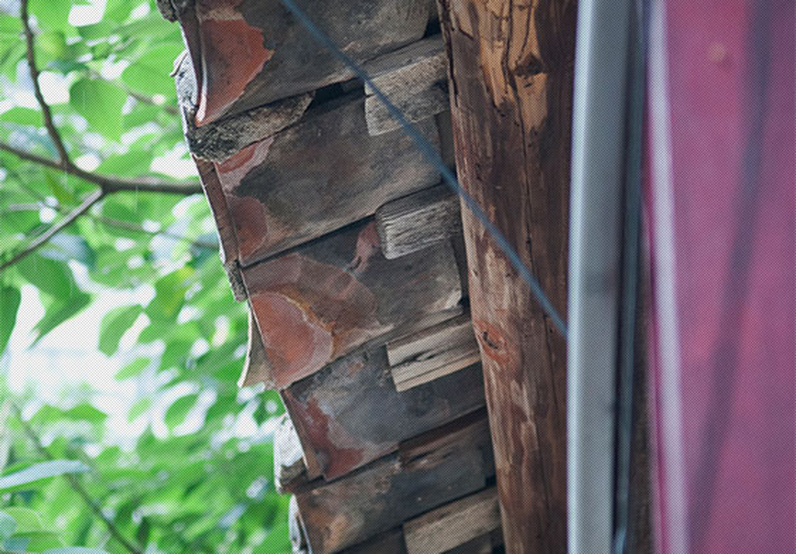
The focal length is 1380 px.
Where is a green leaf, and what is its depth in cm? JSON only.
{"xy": [99, 105], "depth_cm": 138.1}
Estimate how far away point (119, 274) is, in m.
1.630
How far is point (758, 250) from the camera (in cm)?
84.9
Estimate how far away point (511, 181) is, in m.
0.993
